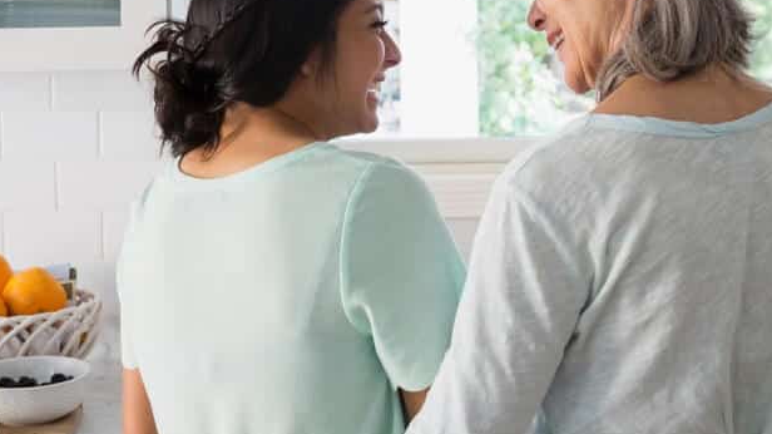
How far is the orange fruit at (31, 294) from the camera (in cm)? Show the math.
Opposite edges: (2, 295), (68, 296)
Actual span ≈ 9.7 cm
Span in the image = √((68 − 2)² + (296 − 295)²) = 66 px
Focal length ≈ 1230 px
Distance = focal length × actual span / span in the image = 1230 × 9.7 / 66 = 180.8 cm
